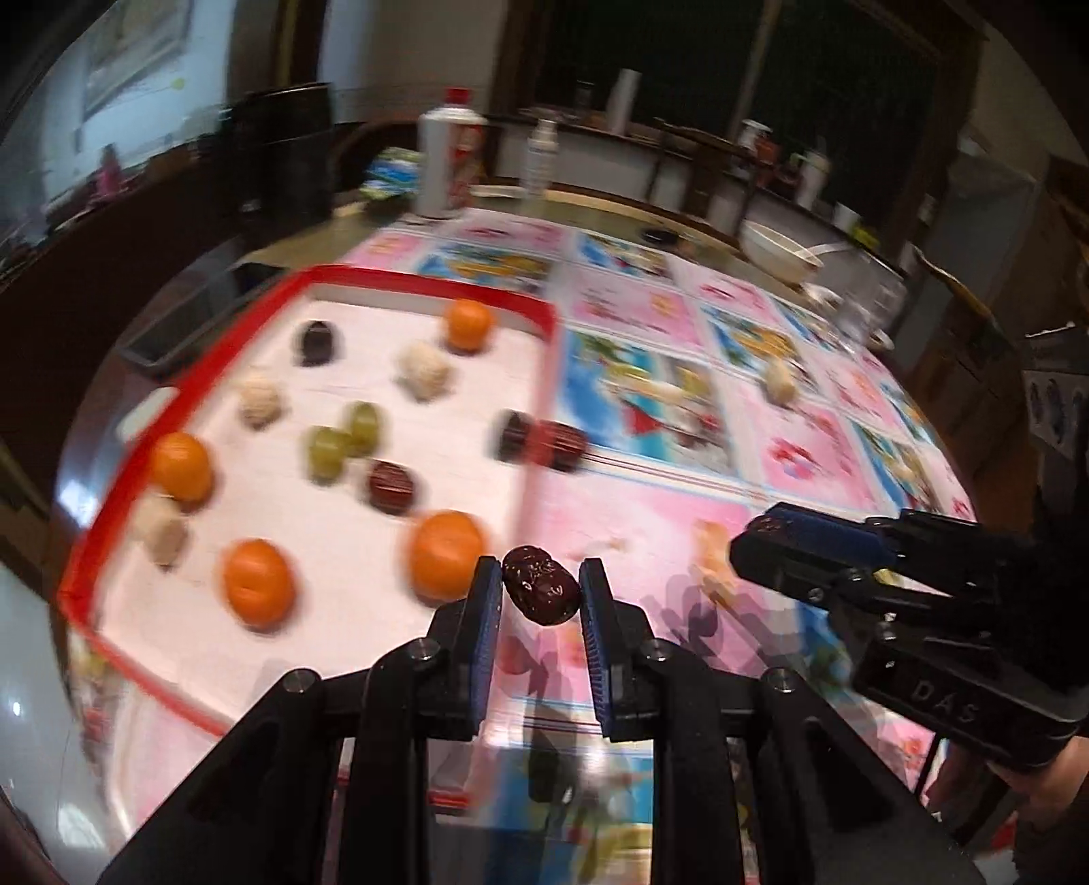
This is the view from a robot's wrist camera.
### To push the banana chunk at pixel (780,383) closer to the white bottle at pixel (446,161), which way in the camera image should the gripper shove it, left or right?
left

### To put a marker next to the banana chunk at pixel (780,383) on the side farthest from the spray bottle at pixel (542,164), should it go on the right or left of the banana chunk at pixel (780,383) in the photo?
right

